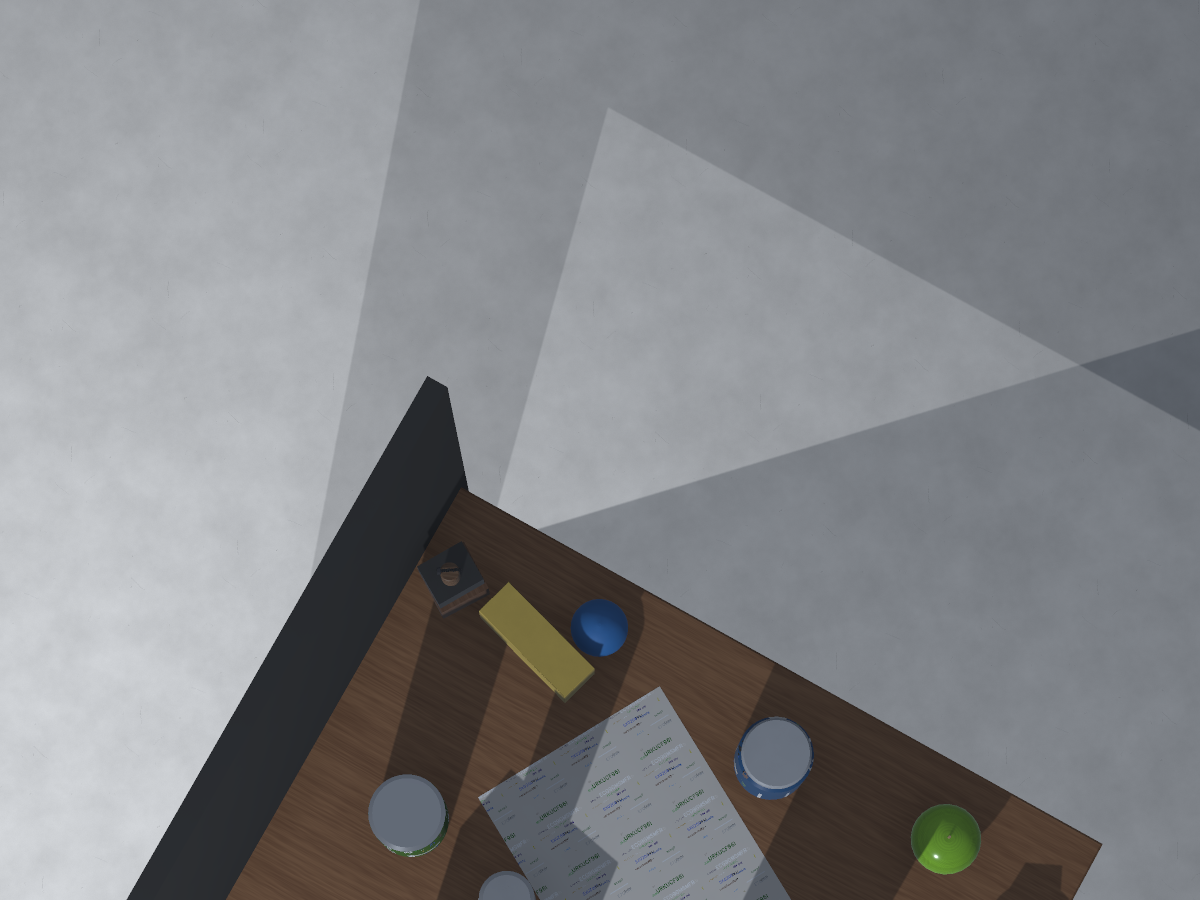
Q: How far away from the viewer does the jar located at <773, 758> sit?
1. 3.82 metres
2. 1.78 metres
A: 1
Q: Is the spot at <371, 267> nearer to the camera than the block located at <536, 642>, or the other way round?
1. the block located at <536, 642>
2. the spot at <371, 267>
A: 1
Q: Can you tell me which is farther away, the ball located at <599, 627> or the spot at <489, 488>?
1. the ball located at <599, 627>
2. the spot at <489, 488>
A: 2
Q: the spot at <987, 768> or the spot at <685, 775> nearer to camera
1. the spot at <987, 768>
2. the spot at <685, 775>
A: 2
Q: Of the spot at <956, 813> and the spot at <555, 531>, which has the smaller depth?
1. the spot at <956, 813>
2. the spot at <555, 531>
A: 1
